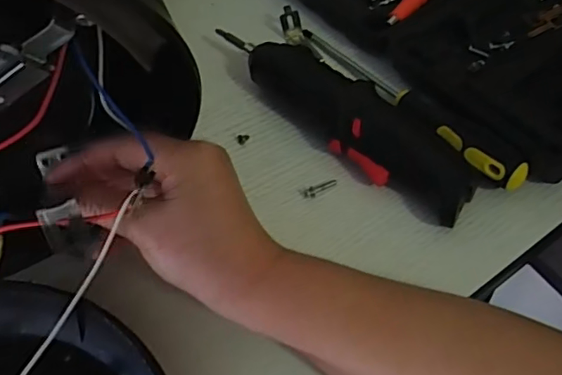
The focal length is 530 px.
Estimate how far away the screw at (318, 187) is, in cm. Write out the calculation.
Edges: (301, 195), (337, 181)
Real size ≈ 2.6 cm
Size in pixels = √((337 − 301)² + (195 − 181)²) = 39 px
Distance = focal length × real size ÷ size in pixels = 530 × 2.6 ÷ 39 = 35.3 cm
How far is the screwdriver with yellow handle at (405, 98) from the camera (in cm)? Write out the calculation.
Edges: (281, 13), (525, 181)
Real size ≈ 22.3 cm
Size in pixels = √((525 − 281)² + (181 − 13)²) = 296 px
Distance = focal length × real size ÷ size in pixels = 530 × 22.3 ÷ 296 = 39.9 cm
